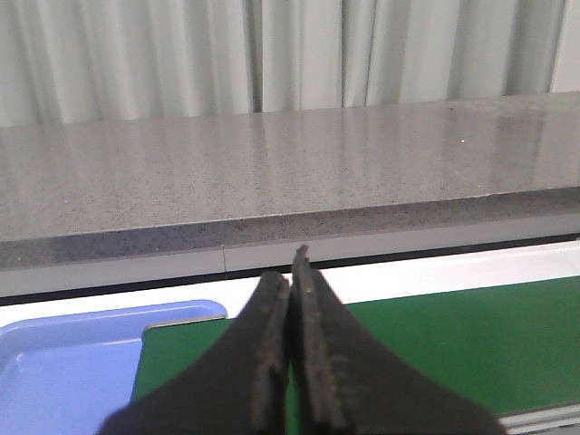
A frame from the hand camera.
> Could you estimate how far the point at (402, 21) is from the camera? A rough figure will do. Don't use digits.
forty-seven inches
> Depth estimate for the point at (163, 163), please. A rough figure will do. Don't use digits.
thirty-two inches
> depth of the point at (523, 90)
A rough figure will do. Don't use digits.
fifty-two inches
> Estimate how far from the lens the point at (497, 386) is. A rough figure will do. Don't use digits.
fourteen inches
